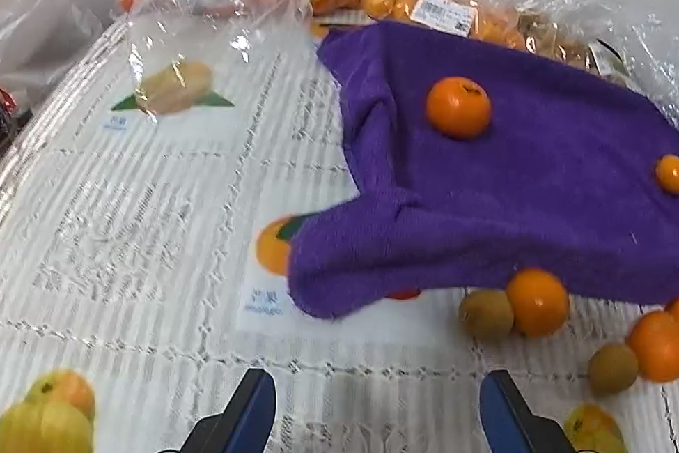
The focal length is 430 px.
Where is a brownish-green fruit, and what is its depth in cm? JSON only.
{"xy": [614, 369], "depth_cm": 18.1}
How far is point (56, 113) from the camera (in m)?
0.232
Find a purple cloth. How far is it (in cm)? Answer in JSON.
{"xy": [556, 189], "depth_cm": 26.8}
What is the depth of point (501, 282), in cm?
21.4
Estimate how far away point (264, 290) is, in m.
0.190
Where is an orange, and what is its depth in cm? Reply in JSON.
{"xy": [537, 296], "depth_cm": 19.0}
